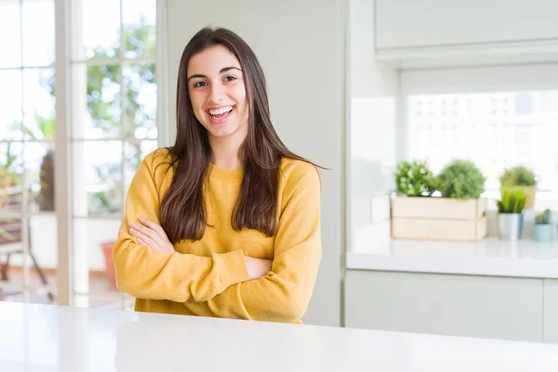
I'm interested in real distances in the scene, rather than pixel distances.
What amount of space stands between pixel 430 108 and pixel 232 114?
1726 millimetres

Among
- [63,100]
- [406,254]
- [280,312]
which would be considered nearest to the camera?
[280,312]

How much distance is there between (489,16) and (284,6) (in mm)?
797

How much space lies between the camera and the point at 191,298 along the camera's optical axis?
62.4 inches

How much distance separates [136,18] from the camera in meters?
3.01

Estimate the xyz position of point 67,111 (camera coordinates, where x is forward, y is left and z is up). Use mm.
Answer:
(3043, 959, 339)

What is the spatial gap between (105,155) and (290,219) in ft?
5.43

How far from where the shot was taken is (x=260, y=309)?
156 cm

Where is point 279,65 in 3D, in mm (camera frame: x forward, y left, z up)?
(2594, -2, 465)

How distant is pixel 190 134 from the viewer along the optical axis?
70.0 inches

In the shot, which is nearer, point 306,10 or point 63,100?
point 306,10

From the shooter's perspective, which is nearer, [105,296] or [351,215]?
[351,215]

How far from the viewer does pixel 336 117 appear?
2.52 metres

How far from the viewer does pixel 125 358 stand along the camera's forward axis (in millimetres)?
1026

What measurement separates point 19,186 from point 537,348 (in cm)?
535

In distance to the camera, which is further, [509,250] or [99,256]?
[99,256]

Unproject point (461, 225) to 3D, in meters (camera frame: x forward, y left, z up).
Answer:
(2.80, -0.76, -0.16)

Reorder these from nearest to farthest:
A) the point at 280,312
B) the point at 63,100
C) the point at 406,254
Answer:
the point at 280,312, the point at 406,254, the point at 63,100

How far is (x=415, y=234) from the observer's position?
286 centimetres

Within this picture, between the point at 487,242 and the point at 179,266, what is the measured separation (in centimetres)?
165

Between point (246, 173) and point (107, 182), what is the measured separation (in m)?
1.62

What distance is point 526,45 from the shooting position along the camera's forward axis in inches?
101

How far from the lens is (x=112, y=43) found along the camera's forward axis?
3098 mm
